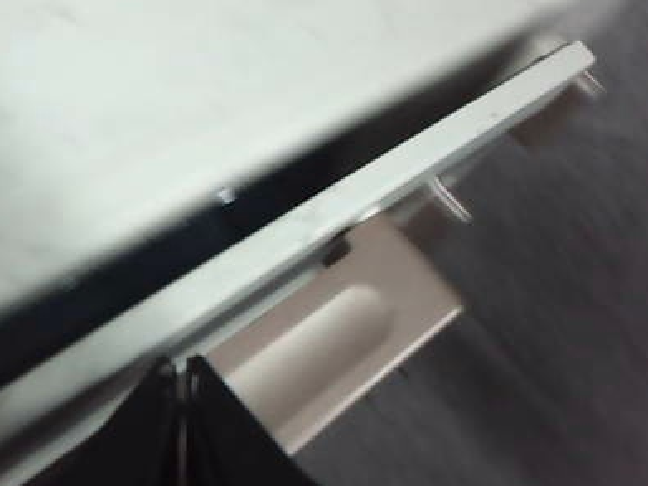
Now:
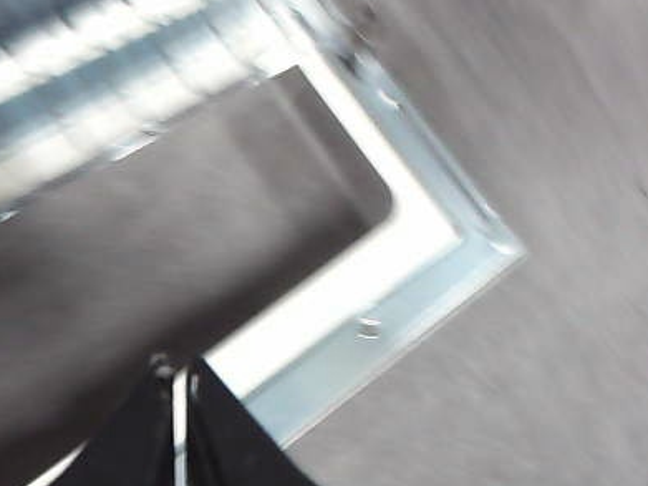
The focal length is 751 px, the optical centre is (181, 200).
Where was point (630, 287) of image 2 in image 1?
out of view
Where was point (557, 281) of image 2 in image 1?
out of view
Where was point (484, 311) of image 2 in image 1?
out of view
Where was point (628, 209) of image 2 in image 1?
out of view
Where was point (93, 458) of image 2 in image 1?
on the gripper
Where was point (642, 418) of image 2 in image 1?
out of view
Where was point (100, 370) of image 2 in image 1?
out of view
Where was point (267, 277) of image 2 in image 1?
out of view
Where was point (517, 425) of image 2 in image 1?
out of view
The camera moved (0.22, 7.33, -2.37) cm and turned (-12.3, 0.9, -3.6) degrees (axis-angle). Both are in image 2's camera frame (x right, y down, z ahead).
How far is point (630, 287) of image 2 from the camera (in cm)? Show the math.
In image 1: out of view, so can't triangulate
Depth by eye ≈ 38.7 cm
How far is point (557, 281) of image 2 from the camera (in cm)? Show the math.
In image 1: out of view, so can't triangulate
Depth by eye ≈ 37.7 cm
